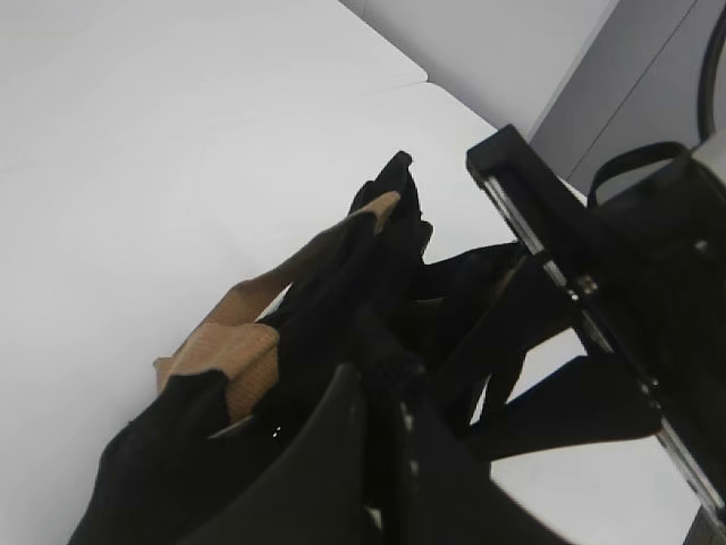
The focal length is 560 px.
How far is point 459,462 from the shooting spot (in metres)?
0.081

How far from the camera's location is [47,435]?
35.2 centimetres

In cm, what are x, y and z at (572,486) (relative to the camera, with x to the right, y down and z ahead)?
(15.8, 17.6, 42.6)

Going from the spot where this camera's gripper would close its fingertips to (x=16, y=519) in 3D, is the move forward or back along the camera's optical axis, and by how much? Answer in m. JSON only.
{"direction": "forward", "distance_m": 0.196}

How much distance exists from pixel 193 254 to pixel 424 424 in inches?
16.82

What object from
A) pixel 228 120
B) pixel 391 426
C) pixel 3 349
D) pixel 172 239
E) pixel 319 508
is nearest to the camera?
pixel 319 508

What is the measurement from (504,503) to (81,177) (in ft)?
1.749

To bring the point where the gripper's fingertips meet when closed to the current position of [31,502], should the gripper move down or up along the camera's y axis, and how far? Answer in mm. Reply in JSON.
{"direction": "down", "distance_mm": 112}

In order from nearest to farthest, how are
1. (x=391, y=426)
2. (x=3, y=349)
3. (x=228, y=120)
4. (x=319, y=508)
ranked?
(x=319, y=508) < (x=391, y=426) < (x=3, y=349) < (x=228, y=120)

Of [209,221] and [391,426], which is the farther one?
[209,221]

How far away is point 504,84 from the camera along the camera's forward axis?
0.779m

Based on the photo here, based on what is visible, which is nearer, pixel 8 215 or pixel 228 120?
pixel 8 215

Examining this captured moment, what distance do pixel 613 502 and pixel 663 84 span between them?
0.524 meters

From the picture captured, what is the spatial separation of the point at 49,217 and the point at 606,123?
0.687m

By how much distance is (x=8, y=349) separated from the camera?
0.385m

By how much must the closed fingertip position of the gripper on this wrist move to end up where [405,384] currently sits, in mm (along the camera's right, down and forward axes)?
(6, -7, -16)

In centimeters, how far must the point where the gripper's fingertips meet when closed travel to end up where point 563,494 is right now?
36.4

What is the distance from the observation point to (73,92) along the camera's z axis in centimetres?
60.2

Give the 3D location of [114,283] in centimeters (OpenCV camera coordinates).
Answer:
(-19.7, 2.3, 44.5)

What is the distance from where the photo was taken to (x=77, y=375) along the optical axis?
0.385 metres

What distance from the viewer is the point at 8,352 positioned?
38.3cm

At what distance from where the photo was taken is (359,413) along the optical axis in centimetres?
9.6

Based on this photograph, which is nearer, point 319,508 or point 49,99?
point 319,508

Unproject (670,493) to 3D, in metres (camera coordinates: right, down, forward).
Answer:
(0.243, 0.189, 0.445)

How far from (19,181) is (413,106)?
1.619 feet

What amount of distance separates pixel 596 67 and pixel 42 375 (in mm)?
726

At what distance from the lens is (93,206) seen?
497mm
